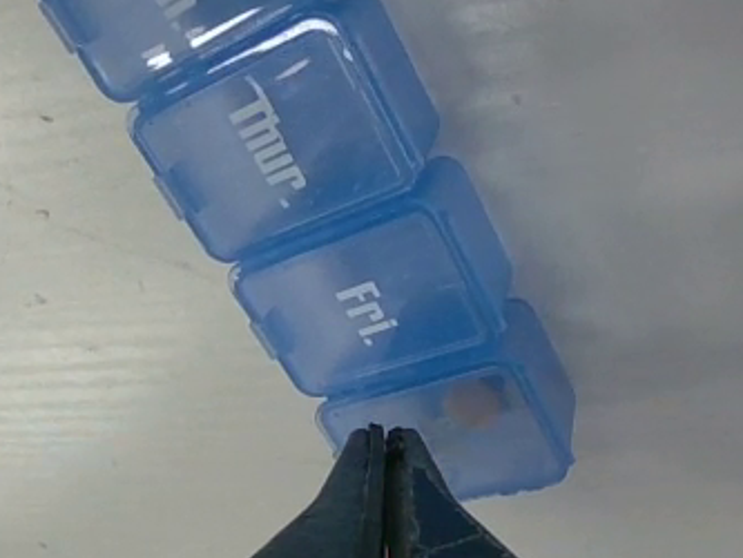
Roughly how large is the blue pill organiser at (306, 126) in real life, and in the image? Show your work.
True size: about 4.3 cm
Opposite edges: (167, 195), (414, 72)
Size in the image = sqrt((414 - 167)^2 + (195 - 72)^2) = 276 px
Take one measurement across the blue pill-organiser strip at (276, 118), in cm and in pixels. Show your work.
True size: about 4.3 cm
Opposite edges: (163, 194), (397, 39)
Size in the image = sqrt((397 - 163)^2 + (194 - 39)^2) = 281 px
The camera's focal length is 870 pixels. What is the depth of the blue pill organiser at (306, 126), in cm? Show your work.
Distance from the camera = focal length * true size / size in the image = 870 * 4.3 / 276 = 13.6 cm
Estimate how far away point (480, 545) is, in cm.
9.4
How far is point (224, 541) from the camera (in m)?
0.22
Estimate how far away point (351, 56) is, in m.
0.12
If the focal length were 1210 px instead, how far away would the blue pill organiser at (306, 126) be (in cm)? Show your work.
Distance from the camera = focal length * true size / size in the image = 1210 * 4.3 / 276 = 18.9 cm
